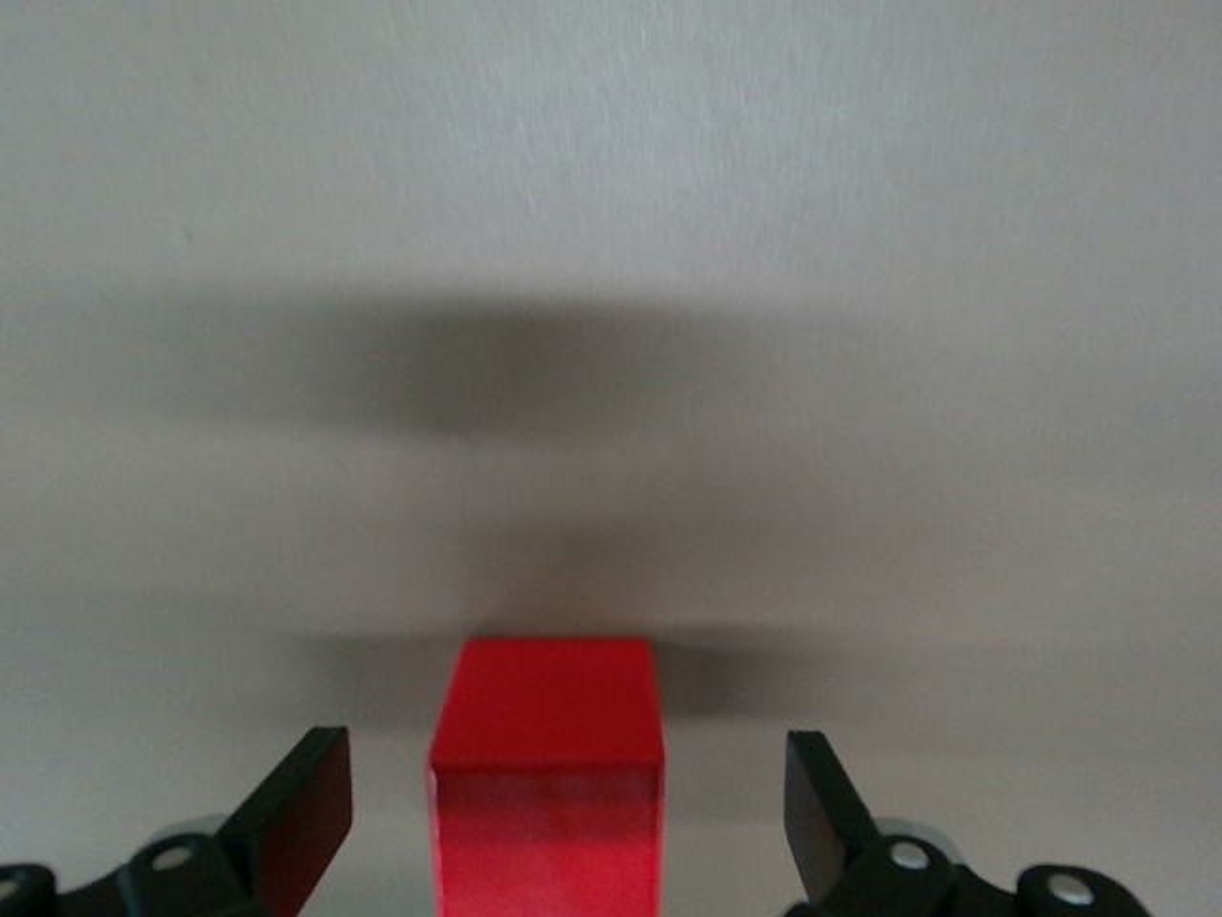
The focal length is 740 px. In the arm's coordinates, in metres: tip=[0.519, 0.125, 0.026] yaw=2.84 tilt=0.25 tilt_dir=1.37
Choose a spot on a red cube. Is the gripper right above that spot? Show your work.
Red cube: at (547, 763)
Where the gripper would land: (570, 746)
Gap right in the picture ≈ -0.004 m
Gap up in the picture ≈ 0.015 m (measured parallel to the ground, though from here the point appears below the landing spot)
Picture right, in the arm's axes = (cos(yaw), sin(yaw)) = (cos(2.84), sin(2.84)) = (-0.955, 0.297)
Picture up, in the arm's axes = (-sin(yaw), cos(yaw)) = (-0.297, -0.955)
Move = gap right × picture right + gap up × picture up = -0.004 × (-0.955, 0.297) + 0.015 × (-0.297, -0.955) = (-0.001, -0.016) m
Goal = tip + move = (0.519, 0.125) + (-0.001, -0.016) = (0.518, 0.109) m
Length of the move = √((-0.001)² + (-0.016)²) = 0.016 m
Lined up (within 0.02 m)? 0.016 < 0.02, so yes
